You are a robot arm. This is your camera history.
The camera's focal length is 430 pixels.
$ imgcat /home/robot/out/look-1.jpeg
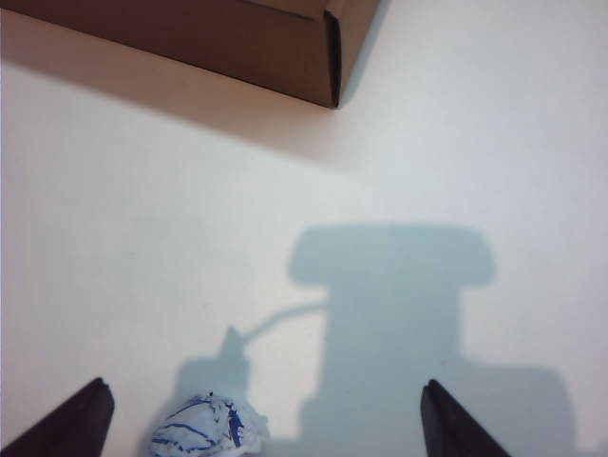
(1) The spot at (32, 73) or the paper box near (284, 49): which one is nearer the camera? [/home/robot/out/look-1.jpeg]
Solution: paper box near (284, 49)
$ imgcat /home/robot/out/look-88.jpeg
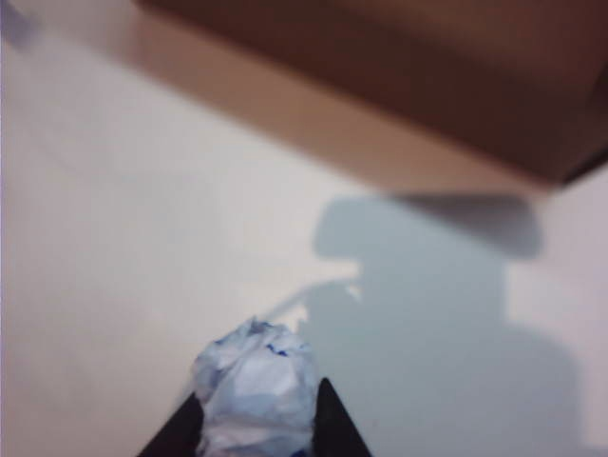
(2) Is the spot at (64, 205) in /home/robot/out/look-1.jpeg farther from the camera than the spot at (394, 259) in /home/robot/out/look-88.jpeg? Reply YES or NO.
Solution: YES.
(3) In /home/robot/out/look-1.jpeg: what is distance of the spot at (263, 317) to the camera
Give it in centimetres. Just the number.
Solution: 18.7
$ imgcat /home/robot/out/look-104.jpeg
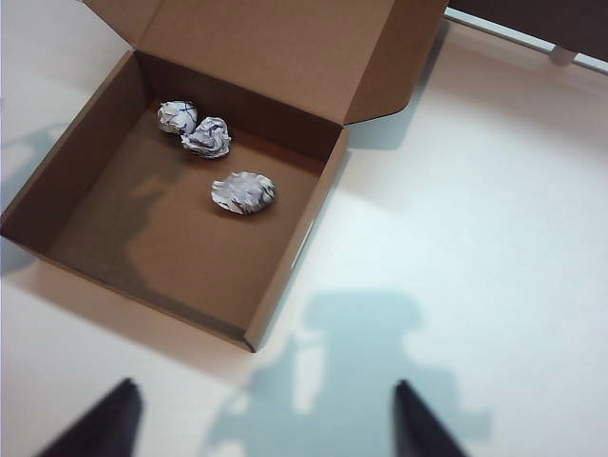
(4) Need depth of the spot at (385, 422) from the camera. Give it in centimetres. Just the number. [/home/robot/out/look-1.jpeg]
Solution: 17.5
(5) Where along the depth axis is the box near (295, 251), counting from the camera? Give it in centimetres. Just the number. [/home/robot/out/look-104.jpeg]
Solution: 31.6
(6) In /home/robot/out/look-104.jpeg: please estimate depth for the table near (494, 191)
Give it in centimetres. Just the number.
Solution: 40.2
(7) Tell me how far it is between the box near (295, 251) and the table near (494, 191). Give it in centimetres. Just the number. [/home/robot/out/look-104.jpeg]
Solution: 20.7
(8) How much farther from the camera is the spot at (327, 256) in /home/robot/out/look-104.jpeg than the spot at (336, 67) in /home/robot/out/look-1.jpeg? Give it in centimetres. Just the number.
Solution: 19.9
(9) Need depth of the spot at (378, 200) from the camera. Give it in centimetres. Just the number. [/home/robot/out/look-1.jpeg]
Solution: 19.4
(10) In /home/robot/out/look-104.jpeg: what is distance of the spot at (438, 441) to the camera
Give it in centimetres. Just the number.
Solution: 7.9
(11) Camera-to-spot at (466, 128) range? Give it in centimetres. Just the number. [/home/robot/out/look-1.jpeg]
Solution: 19.8
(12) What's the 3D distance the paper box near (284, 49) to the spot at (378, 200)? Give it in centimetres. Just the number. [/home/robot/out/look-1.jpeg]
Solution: 7.4
